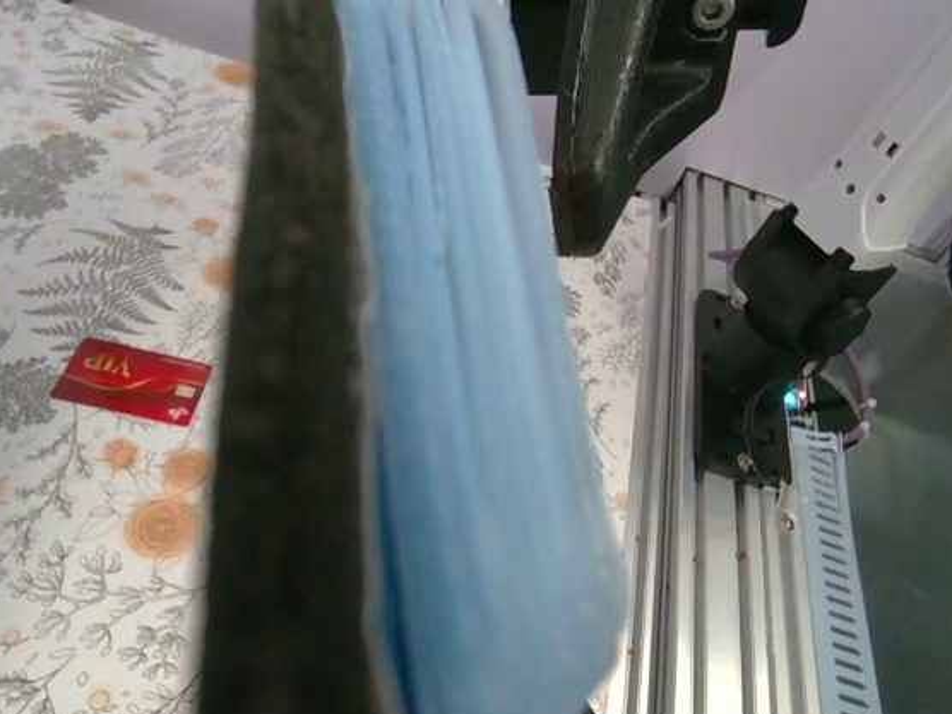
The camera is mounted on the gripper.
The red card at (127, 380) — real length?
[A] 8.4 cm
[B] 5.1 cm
A
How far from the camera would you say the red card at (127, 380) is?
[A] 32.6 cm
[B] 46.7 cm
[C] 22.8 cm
B
